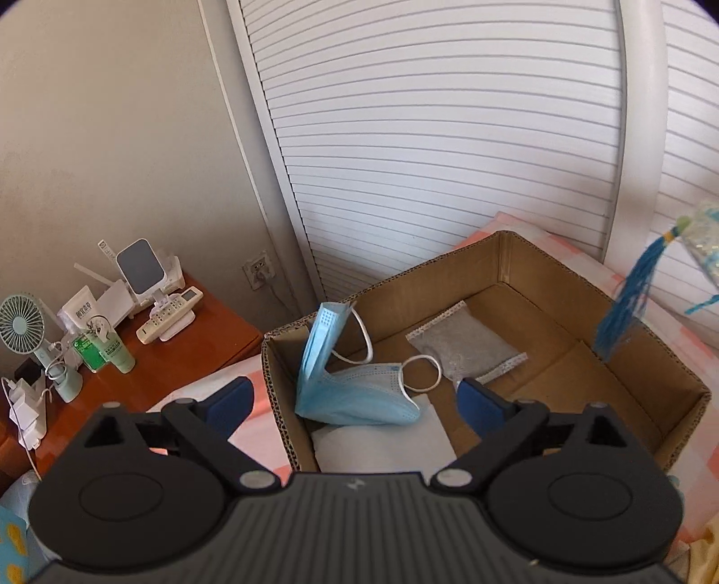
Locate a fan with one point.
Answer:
[22,324]

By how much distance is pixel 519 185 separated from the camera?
1.346 ft

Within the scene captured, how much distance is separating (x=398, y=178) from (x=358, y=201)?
5.10 inches

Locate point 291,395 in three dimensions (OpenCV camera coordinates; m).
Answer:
(-0.049, 0.072, 0.246)

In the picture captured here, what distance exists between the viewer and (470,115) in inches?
15.51

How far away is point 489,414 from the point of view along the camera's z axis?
4.14 inches

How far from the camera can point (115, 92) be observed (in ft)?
1.473

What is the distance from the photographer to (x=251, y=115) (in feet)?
2.253

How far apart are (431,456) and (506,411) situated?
121mm

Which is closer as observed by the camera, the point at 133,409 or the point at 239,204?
the point at 133,409

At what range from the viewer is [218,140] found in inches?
26.51

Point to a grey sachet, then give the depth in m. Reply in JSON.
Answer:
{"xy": [467, 346], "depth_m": 0.259}

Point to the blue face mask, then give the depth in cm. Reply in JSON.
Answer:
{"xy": [346, 386], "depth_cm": 25.4}

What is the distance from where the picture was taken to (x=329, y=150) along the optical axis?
0.628 metres

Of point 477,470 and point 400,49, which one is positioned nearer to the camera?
point 477,470

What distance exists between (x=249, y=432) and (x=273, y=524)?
252mm

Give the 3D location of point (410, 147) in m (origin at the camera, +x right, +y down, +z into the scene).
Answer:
(0.087, -0.247, 0.499)

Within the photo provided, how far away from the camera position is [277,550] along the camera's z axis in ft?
0.123

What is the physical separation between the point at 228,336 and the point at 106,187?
0.443m

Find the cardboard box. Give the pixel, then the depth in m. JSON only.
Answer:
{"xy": [577, 299], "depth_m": 0.235}

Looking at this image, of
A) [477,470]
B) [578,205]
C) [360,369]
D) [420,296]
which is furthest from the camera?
[578,205]

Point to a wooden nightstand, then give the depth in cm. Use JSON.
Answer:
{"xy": [179, 354], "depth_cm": 44.5}

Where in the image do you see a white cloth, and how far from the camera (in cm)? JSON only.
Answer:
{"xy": [382, 442], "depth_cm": 21.0}
